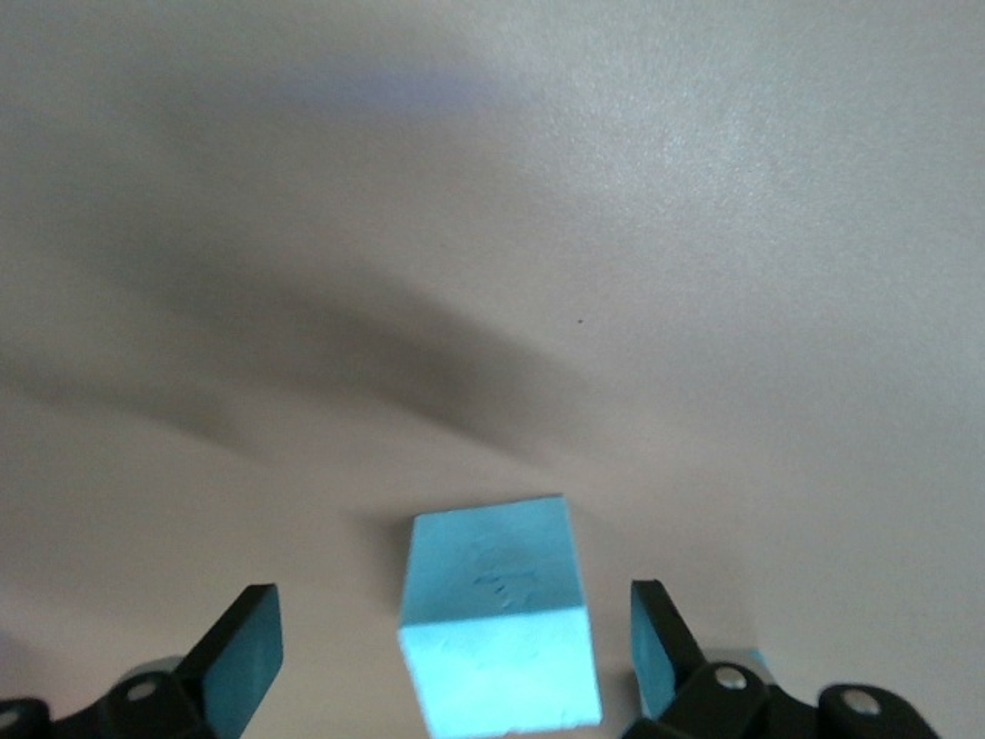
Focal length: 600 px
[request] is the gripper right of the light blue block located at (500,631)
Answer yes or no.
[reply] No
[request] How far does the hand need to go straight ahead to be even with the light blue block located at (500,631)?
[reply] About 0.023m along the axis.
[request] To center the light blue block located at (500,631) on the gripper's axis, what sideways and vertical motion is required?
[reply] The gripper should go 0.013m right and 0.026m down.
